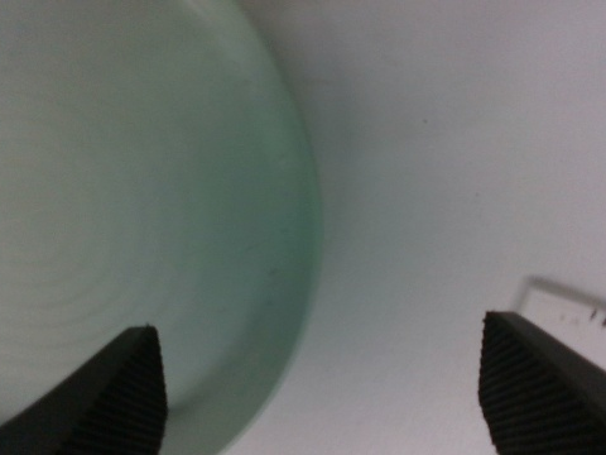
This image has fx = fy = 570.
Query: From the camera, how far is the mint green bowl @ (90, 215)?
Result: 18.2 centimeters
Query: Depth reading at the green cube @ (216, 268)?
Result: The camera can't see the green cube from here.
